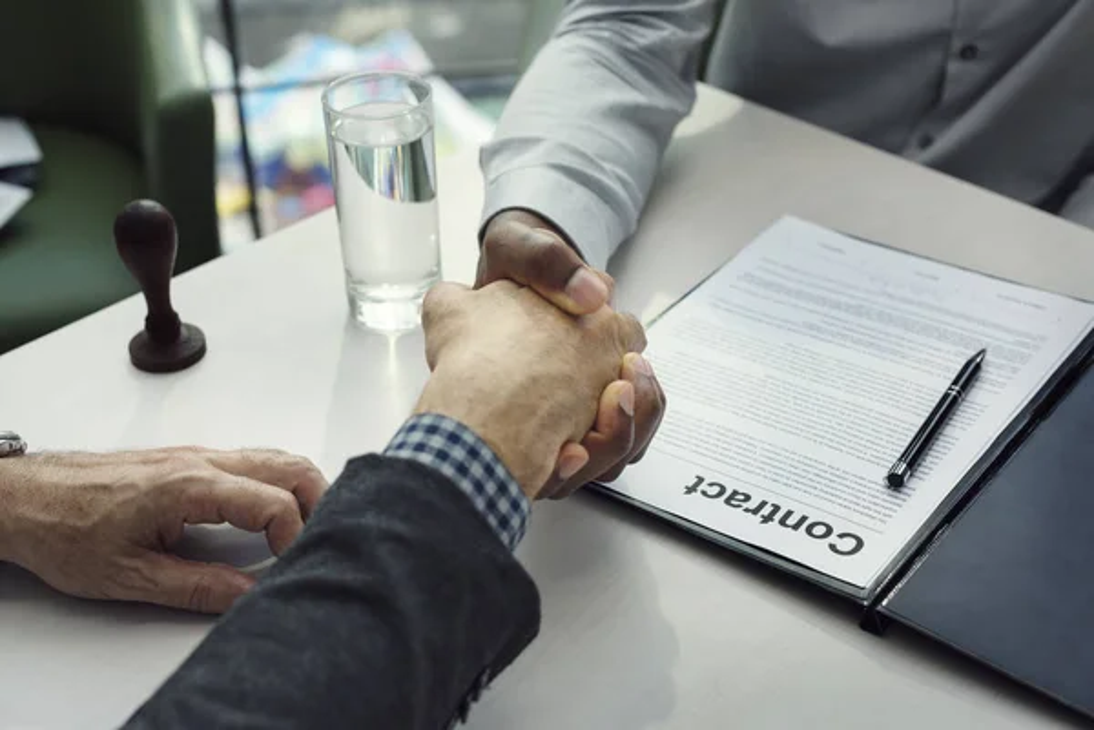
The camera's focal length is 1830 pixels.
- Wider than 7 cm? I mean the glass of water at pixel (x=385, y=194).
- No.
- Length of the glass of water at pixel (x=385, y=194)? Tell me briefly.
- Probably 13.5 cm.
